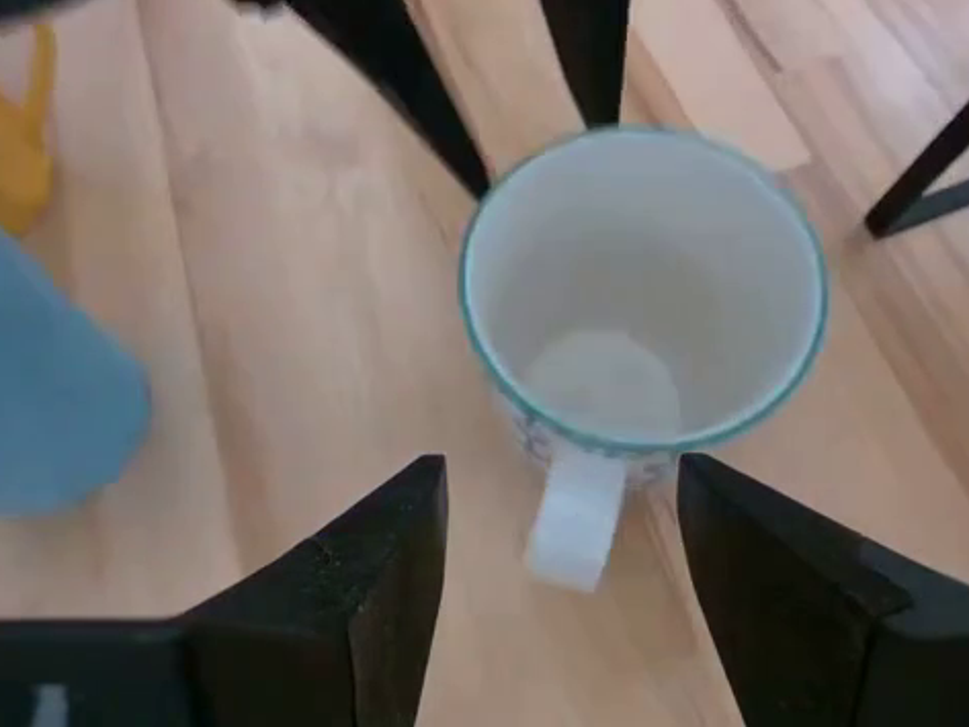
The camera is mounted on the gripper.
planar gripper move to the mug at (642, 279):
3.3 cm to the right, 0.7 cm up.
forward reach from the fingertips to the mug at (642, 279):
11.6 cm.
